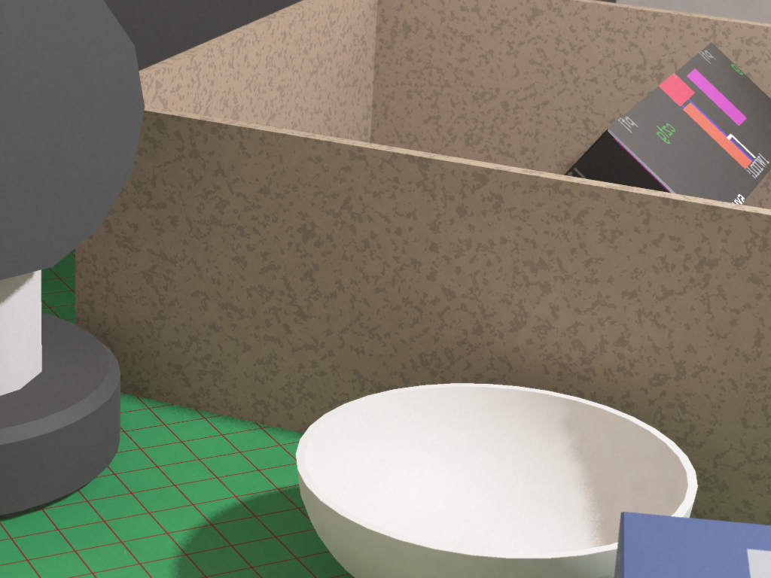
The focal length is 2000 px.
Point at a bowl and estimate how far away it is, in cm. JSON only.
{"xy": [483, 482], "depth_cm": 71.7}
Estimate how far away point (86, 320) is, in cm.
80.7
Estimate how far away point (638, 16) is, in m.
0.986
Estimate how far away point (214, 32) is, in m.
1.289
